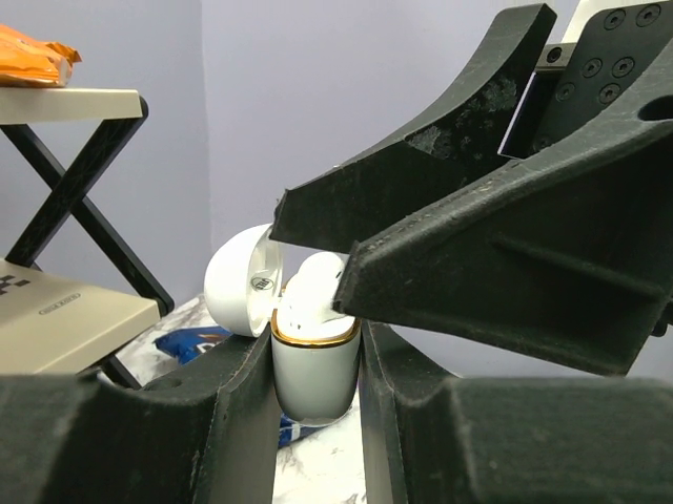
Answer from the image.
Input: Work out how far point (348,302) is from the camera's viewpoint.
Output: 8.2cm
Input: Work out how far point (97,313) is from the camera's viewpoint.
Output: 39.6cm
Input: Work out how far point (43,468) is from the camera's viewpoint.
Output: 3.0cm
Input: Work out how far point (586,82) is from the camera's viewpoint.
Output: 13.5cm
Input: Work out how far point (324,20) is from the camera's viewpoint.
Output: 67.2cm
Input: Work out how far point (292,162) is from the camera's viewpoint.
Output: 77.6cm
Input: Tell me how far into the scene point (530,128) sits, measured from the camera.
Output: 15.8cm
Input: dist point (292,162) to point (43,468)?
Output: 77.4cm
